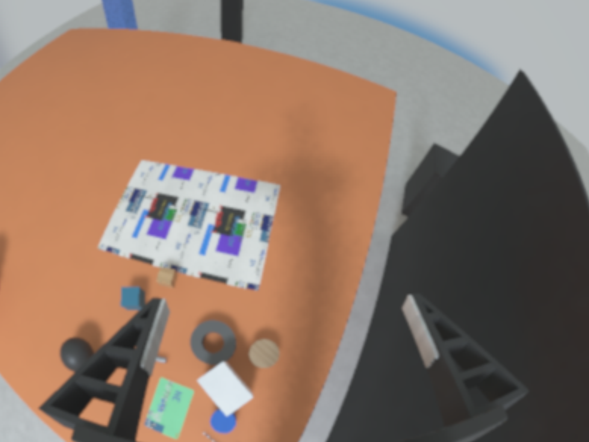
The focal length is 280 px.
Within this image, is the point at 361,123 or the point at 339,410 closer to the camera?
the point at 361,123

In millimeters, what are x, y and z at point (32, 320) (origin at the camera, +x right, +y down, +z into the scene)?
(-452, 185, 316)

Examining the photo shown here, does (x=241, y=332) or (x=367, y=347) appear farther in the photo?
(x=367, y=347)

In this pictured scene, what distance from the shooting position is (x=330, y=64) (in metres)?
2.244

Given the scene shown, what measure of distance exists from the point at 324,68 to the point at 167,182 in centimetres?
60.3

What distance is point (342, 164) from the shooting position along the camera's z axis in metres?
0.588

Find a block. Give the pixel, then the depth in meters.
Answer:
(226, 388), 0.296 meters

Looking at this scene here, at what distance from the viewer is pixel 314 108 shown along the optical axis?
67.2 centimetres

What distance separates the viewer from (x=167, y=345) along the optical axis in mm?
361

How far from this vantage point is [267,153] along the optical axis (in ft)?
1.873

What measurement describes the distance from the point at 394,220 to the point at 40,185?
153.7 centimetres

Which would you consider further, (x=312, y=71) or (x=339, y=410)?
(x=339, y=410)

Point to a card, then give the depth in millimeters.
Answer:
(168, 407), 315 millimeters

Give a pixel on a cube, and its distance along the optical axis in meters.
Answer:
(132,298), 0.357 meters

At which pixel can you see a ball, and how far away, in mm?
(74, 353), 276 mm

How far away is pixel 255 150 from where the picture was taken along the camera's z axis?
1.871 feet

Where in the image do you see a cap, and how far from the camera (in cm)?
(223, 421), 30.3 cm

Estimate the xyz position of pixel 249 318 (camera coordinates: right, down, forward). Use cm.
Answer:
(-6.7, 14.9, 40.5)

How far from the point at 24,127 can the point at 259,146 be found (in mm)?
721

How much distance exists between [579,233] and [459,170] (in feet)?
2.011

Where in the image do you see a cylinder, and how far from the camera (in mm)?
[264,353], 363 mm

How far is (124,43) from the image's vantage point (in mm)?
772

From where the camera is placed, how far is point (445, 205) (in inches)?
35.53
